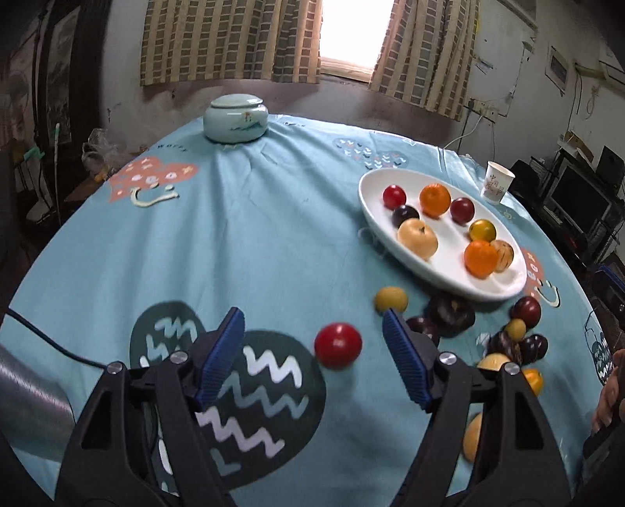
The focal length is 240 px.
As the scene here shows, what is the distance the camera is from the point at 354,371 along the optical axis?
0.151 metres

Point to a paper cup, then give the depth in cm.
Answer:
(498, 183), 39.2 cm

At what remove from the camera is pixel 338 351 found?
0.140 meters

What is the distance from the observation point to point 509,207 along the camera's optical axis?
41.9 cm

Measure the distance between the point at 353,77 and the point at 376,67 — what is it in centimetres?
14.8

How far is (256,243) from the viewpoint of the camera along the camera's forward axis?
22.7 centimetres

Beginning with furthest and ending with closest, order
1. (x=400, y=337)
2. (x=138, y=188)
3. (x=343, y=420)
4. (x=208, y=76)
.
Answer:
(x=208, y=76) → (x=138, y=188) → (x=343, y=420) → (x=400, y=337)

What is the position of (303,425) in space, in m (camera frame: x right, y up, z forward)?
(-0.005, -0.109, 0.117)

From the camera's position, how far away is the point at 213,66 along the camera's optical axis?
0.774 meters

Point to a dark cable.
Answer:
(50, 343)

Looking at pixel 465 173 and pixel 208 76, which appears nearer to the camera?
pixel 465 173

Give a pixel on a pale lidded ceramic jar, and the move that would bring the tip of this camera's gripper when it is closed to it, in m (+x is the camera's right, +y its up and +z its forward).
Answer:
[235, 117], offset (-0.142, 0.276, 0.253)

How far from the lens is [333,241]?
0.815ft

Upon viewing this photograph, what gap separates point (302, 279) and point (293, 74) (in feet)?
3.015

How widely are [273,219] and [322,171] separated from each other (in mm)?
143

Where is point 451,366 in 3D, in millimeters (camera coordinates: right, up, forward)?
(48, -41, 66)

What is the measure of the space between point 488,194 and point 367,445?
53.5 centimetres

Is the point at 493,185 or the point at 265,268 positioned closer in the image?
the point at 265,268

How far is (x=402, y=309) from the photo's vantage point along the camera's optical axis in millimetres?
182

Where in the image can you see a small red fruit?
(338, 345)

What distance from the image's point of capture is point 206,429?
0.333 feet

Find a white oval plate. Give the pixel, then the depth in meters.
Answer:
(449, 244), 0.273 meters
